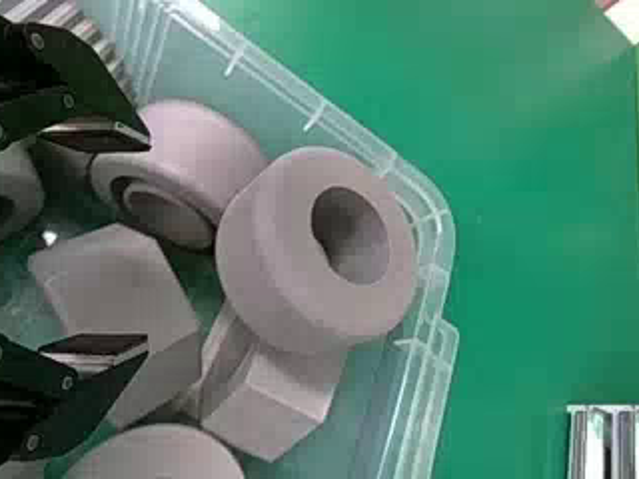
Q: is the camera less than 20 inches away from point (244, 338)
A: yep
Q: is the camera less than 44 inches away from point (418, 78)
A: yep
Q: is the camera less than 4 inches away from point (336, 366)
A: nope
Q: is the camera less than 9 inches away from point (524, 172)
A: nope
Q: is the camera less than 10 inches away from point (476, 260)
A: nope
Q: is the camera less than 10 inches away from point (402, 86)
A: nope
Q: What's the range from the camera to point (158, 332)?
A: 8.0 inches
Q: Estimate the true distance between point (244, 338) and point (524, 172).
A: 17.8 inches
